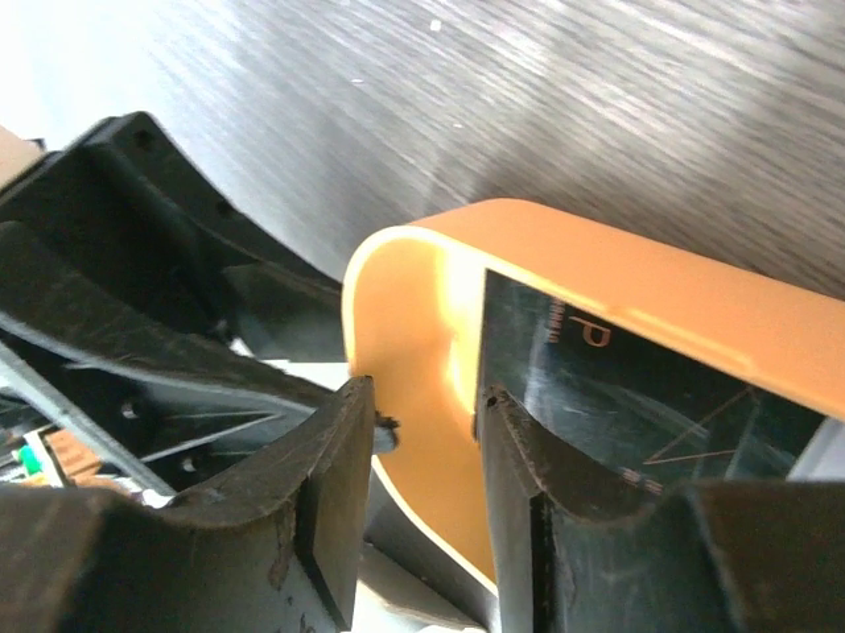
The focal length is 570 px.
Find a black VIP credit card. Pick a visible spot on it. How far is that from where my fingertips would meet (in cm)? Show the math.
Where the fingertips would meet: pixel (425, 393), depth ~ 14.9 cm
Black VIP credit card: pixel (667, 418), depth ~ 14.0 cm
Forward = object depth - fingertip depth = 14.0 - 14.9 = -0.9 cm
Right of the fingertips ~ 5.9 cm
Down from the fingertips ~ 0.5 cm
Distance = sqrt(forward**2 + right**2 + down**2) = sqrt((-0.9)**2 + 5.9**2 + 0.5**2) = 6.0 cm
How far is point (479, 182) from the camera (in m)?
0.169
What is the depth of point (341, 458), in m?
0.099
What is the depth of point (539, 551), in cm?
6.6
